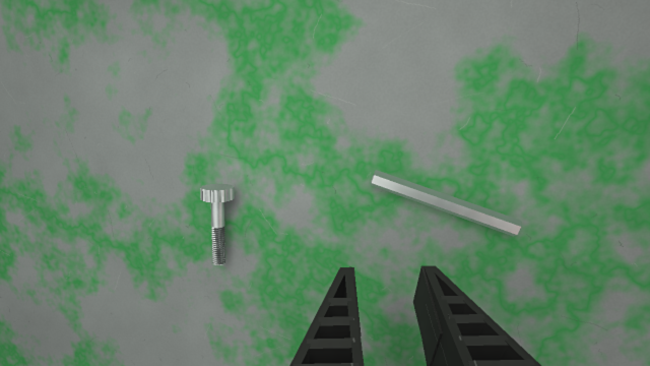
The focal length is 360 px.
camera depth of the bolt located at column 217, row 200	15 cm
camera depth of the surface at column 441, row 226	15 cm
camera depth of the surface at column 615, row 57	12 cm
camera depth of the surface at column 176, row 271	18 cm
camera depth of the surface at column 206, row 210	17 cm
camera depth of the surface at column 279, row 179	16 cm
